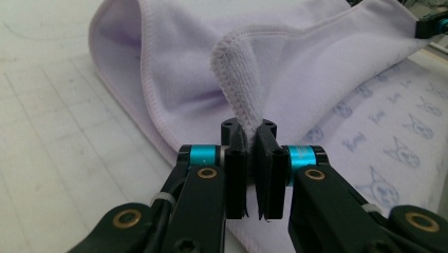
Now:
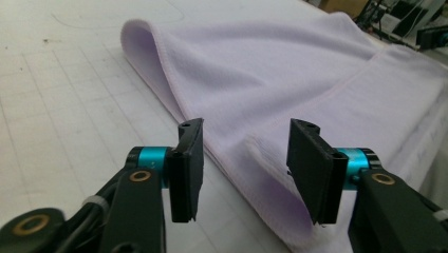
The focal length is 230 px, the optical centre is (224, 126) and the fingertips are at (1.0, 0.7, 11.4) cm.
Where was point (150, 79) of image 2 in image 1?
[128, 102]
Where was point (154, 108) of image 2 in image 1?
[135, 141]
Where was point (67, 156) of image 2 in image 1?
[21, 228]
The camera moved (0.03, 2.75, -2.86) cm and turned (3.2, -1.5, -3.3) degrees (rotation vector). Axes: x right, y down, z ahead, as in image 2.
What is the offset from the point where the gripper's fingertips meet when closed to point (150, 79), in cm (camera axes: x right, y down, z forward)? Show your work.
In image 1: (128, 102)
Lens distortion: small
With the camera's turn undone = (128, 102) rotated by (-3.2, 1.5, 3.3) degrees = (137, 110)
Parallax in y = 110 - 79 = 31 px
Pixels from centre = 110 - 126 = -16 px
Depth = (focal length × move down - pixels from centre × move ahead) / parallax = (230 × 2.75 - (-16) × (-2.86)) / 31 = (632.5 - 45.76) / 31 = 586.74 / 31 = 18.9 cm
Right of the camera = (x - centre x) × depth / focal length = (150 - 224) × 18.9 / 230 = -6.1 cm
Down from the camera = (y - centre y) × depth / focal length = (79 - 126) × 18.9 / 230 = -3.9 cm
From the fingertips = (right, down, depth) - fingertips = (-6.1, -3.9, 18.9) - (1.0, 0.7, 11.4) = (-7.1, -4.6, 7.5) cm
Between the fingers? no
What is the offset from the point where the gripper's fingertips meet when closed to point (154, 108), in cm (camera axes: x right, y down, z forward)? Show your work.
In image 1: (135, 141)
Lens distortion: small
With the camera's turn undone = (135, 141) rotated by (-3.2, 1.5, 3.3) degrees = (140, 149)
Parallax in y = 149 - 108 = 41 px
Pixels from centre = 149 - 126 = 23 px
Depth = (focal length × move down - pixels from centre × move ahead) / parallax = (230 × 2.75 - 23 × (-2.86)) / 41 = (632.5 - (-65.78)) / 41 = 698.28 / 41 = 17.0 cm
Right of the camera = (x - centre x) × depth / focal length = (154 - 224) × 17.0 / 230 = -5.2 cm
Down from the camera = (y - centre y) × depth / focal length = (108 - 126) × 17.0 / 230 = -1.3 cm
From the fingertips = (right, down, depth) - fingertips = (-5.2, -1.3, 17.0) - (1.0, 0.7, 11.4) = (-6.2, -2.0, 5.6) cm
Between the fingers? no
